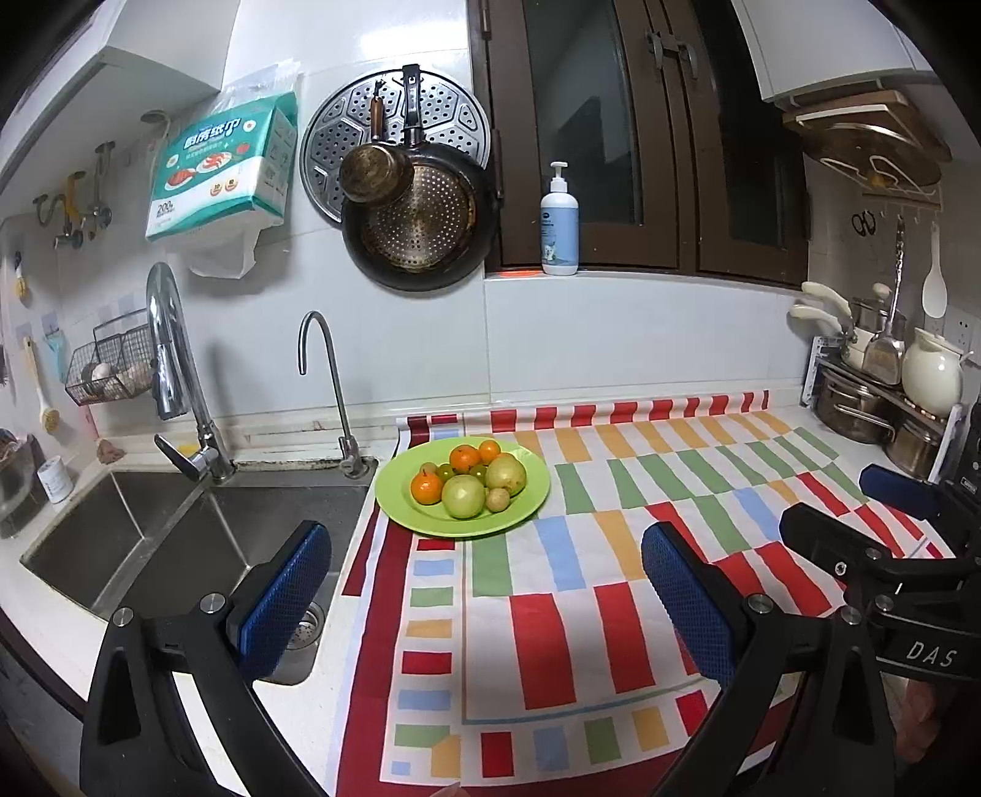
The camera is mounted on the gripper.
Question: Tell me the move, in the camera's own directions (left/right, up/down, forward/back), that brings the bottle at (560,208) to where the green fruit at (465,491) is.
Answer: left 134 mm, down 393 mm, back 96 mm

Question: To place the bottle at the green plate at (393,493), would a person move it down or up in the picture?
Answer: down

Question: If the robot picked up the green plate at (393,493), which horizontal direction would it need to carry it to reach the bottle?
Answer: right

